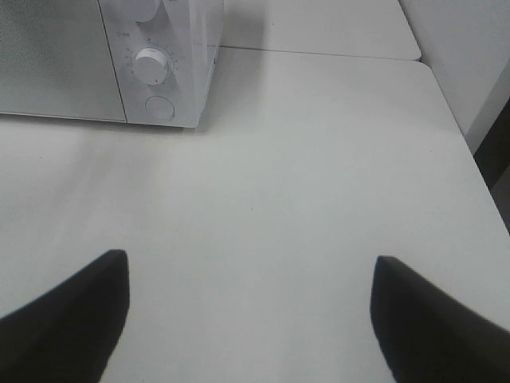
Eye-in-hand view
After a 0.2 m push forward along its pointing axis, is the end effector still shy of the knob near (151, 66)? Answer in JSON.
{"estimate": true}
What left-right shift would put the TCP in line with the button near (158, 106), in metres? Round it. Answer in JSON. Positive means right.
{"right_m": -0.11}
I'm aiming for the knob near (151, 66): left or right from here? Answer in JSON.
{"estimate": "left"}
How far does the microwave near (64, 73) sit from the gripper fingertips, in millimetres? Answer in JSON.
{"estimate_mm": 442}
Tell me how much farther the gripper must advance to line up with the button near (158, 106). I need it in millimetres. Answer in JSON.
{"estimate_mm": 396}
